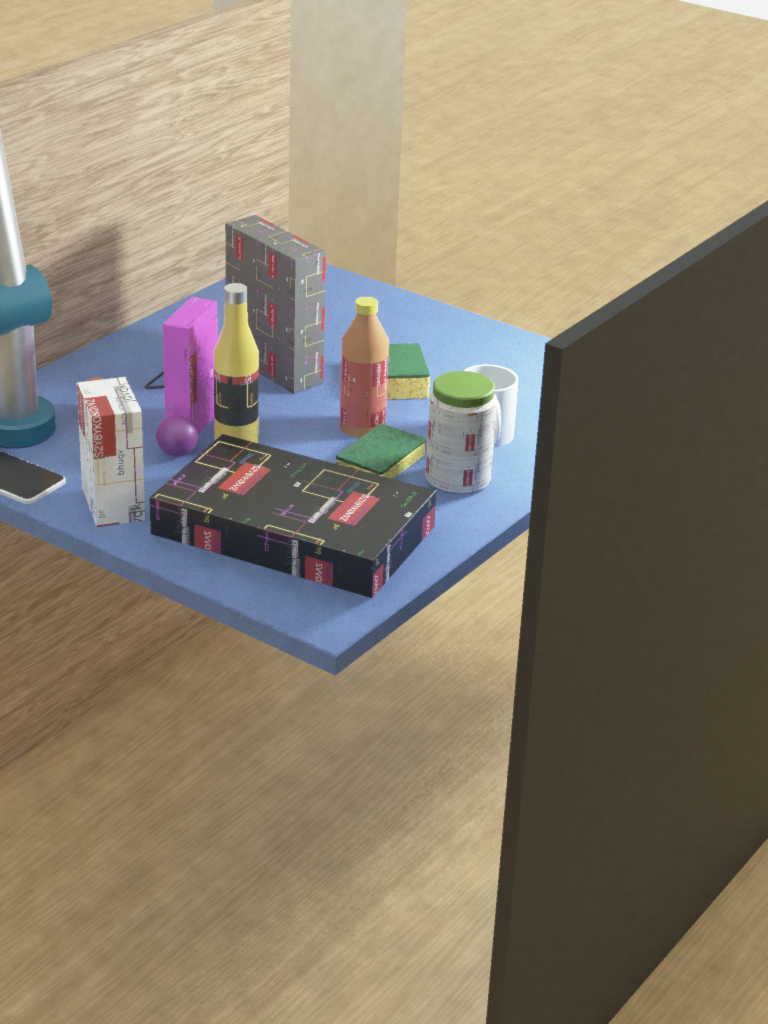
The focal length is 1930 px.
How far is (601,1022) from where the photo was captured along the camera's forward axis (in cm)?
262.2

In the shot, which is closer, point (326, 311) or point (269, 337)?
point (269, 337)

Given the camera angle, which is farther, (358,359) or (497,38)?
(497,38)

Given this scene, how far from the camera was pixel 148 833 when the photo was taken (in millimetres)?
2952

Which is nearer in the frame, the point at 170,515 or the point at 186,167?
the point at 170,515

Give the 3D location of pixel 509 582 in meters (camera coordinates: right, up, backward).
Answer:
(0.234, -0.131, -3.590)

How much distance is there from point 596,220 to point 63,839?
2731mm

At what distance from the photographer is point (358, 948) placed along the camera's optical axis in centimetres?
275.6

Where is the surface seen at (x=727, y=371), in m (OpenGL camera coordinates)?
(0.394, 0.161, -2.209)

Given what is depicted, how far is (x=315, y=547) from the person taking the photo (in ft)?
7.66

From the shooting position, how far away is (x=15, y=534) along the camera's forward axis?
2903 millimetres

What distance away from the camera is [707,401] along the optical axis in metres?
2.19

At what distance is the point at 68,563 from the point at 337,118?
1486 mm

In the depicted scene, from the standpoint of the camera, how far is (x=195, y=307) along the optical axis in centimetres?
261.6

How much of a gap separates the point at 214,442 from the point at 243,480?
0.11 metres

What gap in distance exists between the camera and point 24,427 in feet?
8.54

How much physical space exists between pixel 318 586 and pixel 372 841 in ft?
2.40
